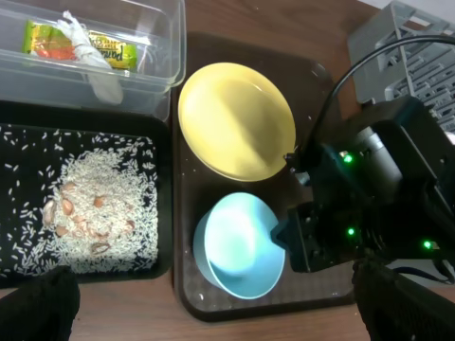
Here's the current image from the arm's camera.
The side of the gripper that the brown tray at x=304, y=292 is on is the right.
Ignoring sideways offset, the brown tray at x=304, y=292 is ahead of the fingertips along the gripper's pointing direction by 235 mm.
